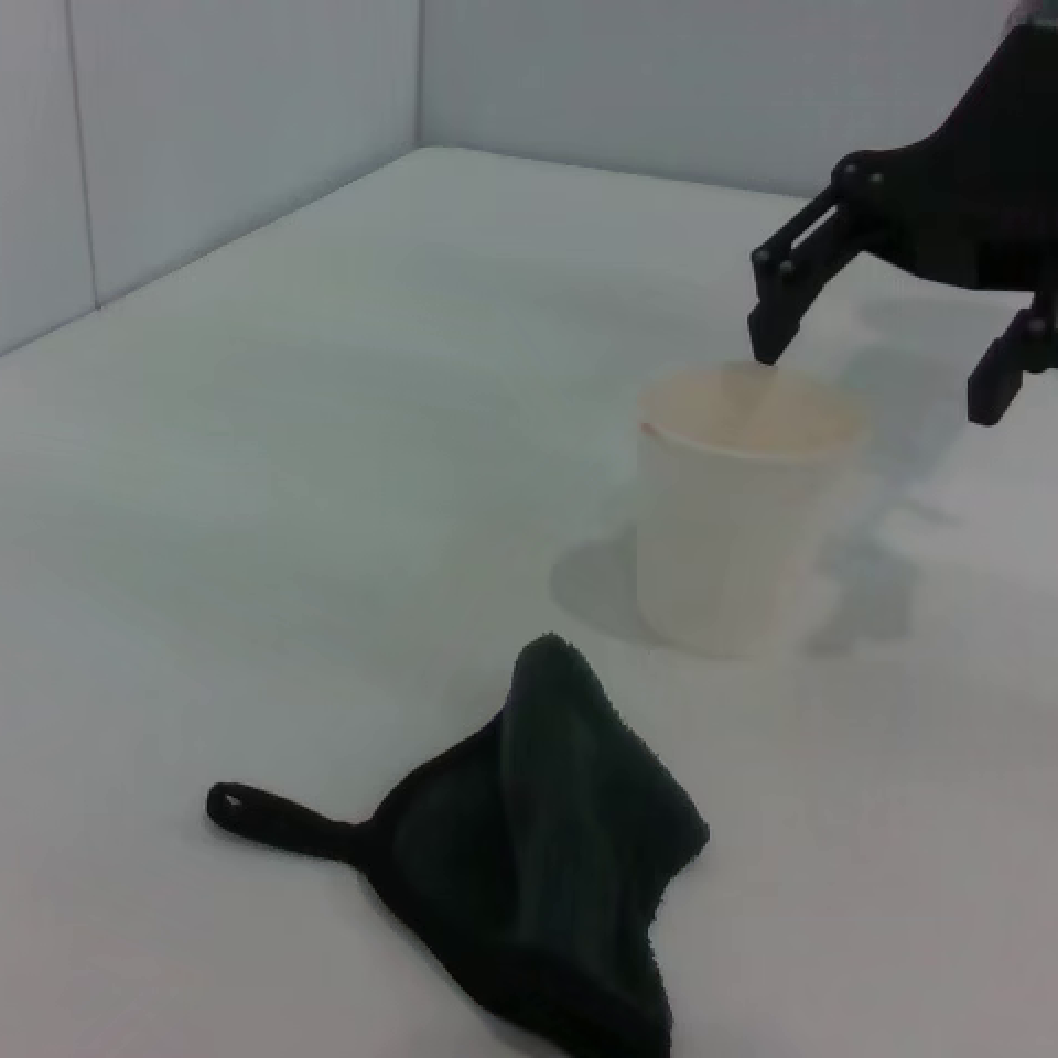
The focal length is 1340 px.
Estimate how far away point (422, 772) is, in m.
0.40
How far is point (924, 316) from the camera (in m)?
0.72
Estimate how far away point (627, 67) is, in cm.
91.1
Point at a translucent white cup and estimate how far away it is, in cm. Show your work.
Location: (741, 541)
Edge pixels: (739, 652), (755, 362)
Span in pixels = √((755 − 739)² + (652 − 362)²) = 290 px
Real span ≈ 9.8 cm
Depth = focal length × real span / span in pixels = 1340 × 9.8 / 290 = 45.3 cm
